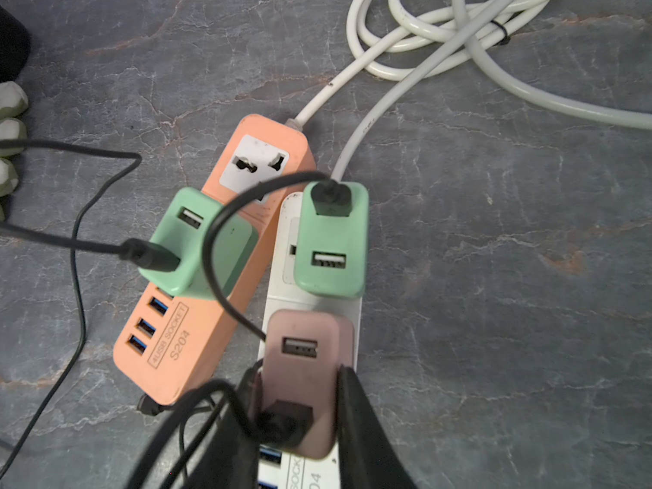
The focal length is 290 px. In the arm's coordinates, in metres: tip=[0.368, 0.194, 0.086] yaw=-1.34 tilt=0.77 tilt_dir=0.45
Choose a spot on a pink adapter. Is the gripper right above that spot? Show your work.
Pink adapter: at (302, 360)
Going straight down, the gripper lands at: (296, 388)
Gap right in the picture ≈ 0.003 m
Gap up in the picture ≈ 0.010 m
Picture right, in the arm's axes = (cos(yaw), sin(yaw)) = (cos(-1.34), sin(-1.34)) = (0.229, -0.973)
Picture up, in the arm's axes = (-sin(yaw), cos(yaw)) = (0.973, 0.229)
Move = gap right * picture right + gap up * picture up = 0.003 * (0.229, -0.973) + 0.010 * (0.973, 0.229) = (0.010, -0.001) m
New position = tip + move = (0.368, 0.194) + (0.010, -0.001) = (0.378, 0.193) m
Distance to move = sqrt(0.010^2 + (-0.001)^2) = 0.010 m
Lined up (within 0.02 m)? 0.010 < 0.02, so yes
